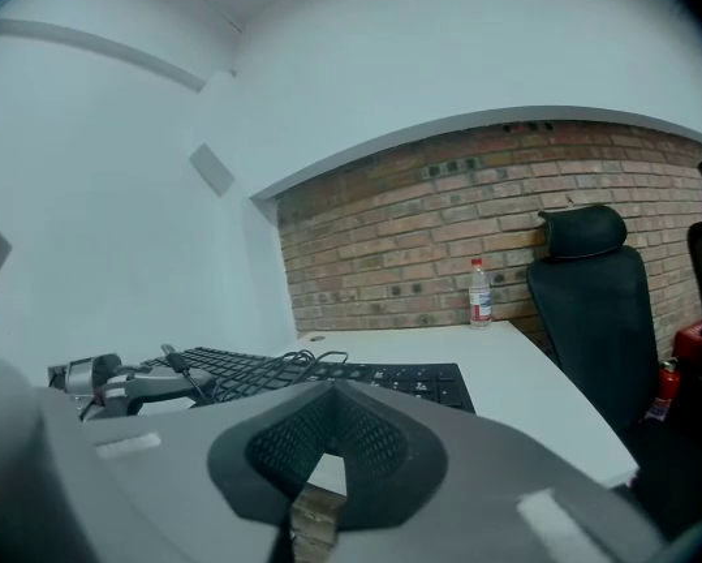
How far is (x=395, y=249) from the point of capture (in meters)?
0.776

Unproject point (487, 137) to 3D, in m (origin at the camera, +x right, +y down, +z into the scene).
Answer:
(0.539, -0.562, 0.594)

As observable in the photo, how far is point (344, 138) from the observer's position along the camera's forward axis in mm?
648

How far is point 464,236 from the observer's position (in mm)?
675

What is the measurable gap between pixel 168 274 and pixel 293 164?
2.260 feet

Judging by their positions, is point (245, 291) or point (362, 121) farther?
point (245, 291)

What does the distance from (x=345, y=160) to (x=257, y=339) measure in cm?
87.2

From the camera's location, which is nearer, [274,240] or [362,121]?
[362,121]

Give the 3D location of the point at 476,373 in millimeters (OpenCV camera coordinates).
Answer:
(280, 200, 375)

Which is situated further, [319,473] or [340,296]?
[340,296]

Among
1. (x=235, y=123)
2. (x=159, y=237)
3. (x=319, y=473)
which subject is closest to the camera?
(x=319, y=473)

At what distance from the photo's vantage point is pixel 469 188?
0.651m

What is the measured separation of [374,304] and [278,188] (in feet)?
2.301

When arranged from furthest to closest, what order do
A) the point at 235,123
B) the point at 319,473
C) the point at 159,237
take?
the point at 235,123 > the point at 159,237 > the point at 319,473

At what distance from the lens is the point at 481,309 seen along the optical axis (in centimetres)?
58.4

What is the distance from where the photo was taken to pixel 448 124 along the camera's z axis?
556mm

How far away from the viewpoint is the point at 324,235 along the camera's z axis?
2.931 feet

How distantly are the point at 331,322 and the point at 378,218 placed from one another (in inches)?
20.17

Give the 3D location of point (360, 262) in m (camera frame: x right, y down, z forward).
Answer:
(0.039, -0.081, 0.836)

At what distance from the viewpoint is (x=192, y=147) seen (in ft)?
2.350

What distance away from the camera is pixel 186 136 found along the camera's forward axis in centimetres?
68.5

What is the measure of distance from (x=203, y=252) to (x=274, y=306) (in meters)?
0.424

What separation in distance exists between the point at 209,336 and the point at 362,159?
1039mm
